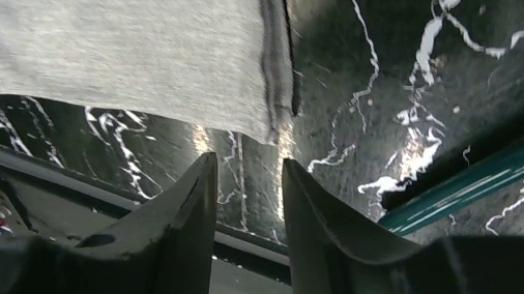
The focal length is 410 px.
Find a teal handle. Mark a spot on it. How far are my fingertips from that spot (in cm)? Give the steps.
Where the fingertips would meet: pixel (245, 168), depth ≈ 14.9 cm
Teal handle: pixel (517, 162), depth ≈ 13.9 cm
Forward = object depth − fingertip depth = 13.9 − 14.9 = -1.0 cm
Right of the fingertips ≈ 9.4 cm
Down from the fingertips ≈ -0.3 cm
Total distance = √(forward² + right² + down²) = √((-1.0)² + 9.4² + (-0.3)²) = 9.5 cm
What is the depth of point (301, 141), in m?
0.193
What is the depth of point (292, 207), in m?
0.096
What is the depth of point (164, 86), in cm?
20.1
